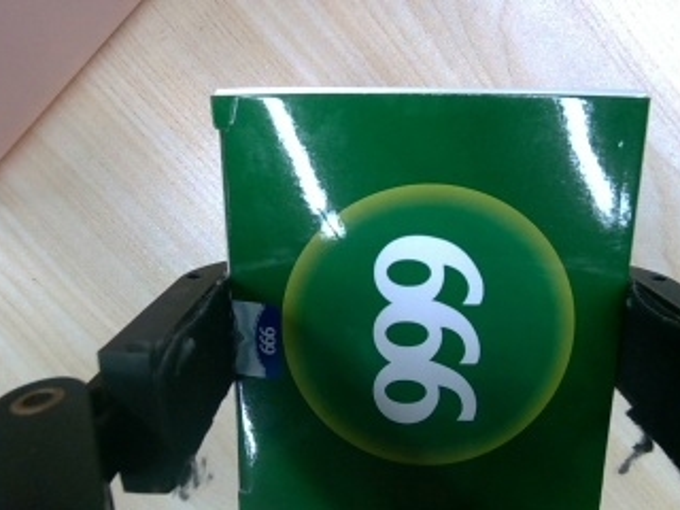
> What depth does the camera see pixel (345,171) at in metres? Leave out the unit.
0.078
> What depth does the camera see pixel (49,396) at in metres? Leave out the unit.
0.066
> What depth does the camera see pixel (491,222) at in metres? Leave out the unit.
0.077
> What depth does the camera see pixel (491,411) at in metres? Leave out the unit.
0.083
